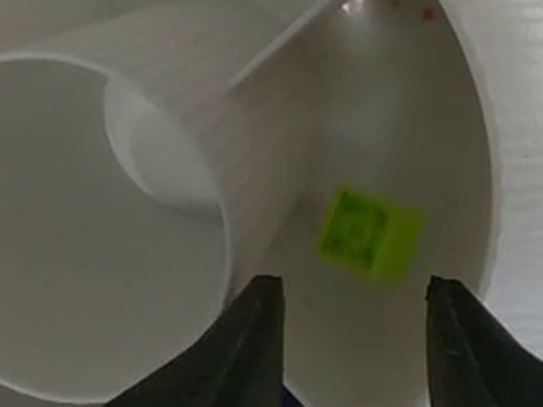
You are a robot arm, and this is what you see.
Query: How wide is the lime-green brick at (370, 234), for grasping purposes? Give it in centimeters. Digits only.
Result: 2.5
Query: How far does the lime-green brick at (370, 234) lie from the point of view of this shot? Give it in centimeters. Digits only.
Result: 22.6
